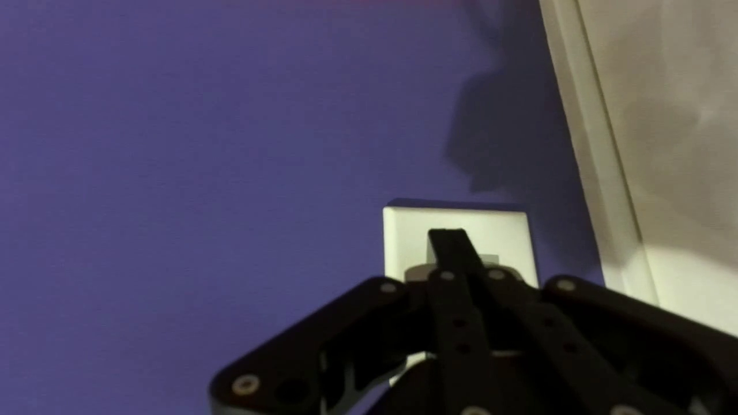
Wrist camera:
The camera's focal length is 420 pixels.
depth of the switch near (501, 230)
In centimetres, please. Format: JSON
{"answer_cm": 22.2}
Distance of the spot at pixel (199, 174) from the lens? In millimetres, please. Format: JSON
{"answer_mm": 205}
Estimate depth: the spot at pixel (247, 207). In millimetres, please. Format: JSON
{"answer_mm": 204}
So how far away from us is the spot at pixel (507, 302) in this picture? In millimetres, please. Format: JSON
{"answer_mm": 108}
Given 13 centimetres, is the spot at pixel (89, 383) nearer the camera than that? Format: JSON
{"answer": false}
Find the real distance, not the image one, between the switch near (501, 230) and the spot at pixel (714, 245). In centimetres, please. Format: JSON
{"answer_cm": 8.9}
